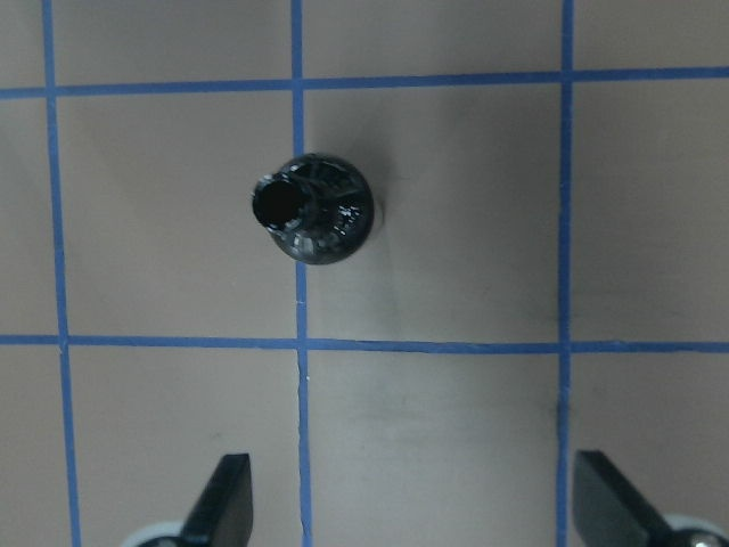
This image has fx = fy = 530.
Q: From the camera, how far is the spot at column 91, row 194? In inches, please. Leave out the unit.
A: 19.8
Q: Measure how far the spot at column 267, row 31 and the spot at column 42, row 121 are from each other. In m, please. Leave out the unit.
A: 0.233
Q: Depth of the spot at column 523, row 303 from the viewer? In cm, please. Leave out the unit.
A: 47.9
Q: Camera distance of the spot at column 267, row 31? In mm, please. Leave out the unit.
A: 478
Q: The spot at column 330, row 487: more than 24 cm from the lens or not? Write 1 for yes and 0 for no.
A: 1
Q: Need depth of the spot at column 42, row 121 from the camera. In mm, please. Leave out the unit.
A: 501
